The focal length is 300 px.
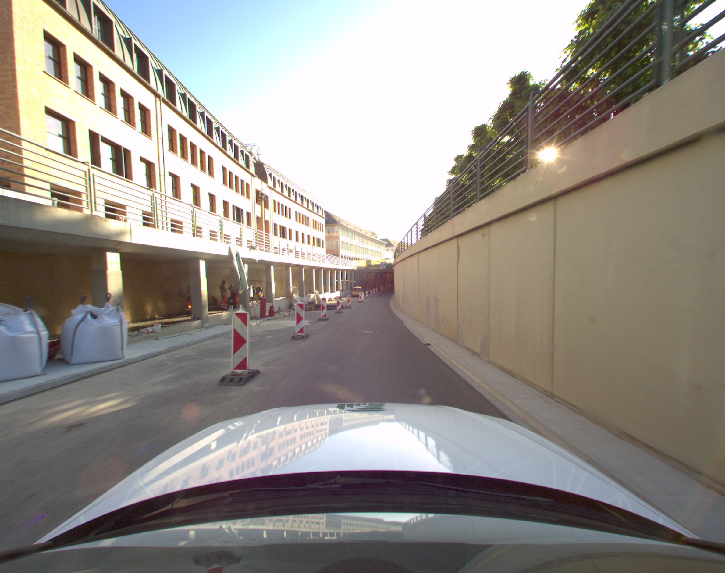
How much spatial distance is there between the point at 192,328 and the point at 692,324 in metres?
12.4

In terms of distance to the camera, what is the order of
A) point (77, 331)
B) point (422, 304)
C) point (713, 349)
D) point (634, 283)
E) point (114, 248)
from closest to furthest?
point (713, 349) → point (634, 283) → point (77, 331) → point (114, 248) → point (422, 304)

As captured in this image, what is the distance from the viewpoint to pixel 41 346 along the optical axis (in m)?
5.11

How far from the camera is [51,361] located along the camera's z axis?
5490mm

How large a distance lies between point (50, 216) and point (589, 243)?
8885 mm

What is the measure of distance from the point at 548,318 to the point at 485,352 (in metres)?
2.24

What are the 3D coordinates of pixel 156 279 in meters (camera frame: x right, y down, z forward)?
(-10.36, -0.32, 14.65)

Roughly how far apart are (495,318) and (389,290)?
224ft

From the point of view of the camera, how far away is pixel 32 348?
496 centimetres

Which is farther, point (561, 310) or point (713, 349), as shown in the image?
point (561, 310)

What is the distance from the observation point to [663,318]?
2.49m

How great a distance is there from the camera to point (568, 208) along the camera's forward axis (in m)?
3.60

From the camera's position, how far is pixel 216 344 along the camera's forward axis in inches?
331

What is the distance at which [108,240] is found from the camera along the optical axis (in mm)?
7075

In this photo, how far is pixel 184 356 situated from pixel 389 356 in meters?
4.89

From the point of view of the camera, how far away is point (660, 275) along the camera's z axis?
2.52 metres

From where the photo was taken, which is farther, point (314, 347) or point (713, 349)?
point (314, 347)

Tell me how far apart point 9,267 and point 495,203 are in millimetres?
13297

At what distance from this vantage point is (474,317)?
6700 mm

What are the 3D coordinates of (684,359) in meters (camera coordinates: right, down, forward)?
(2.48, 0.56, 2.32)

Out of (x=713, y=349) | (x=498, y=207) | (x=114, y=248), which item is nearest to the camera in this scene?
(x=713, y=349)

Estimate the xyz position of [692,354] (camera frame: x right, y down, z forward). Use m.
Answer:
(2.48, 0.51, 2.27)
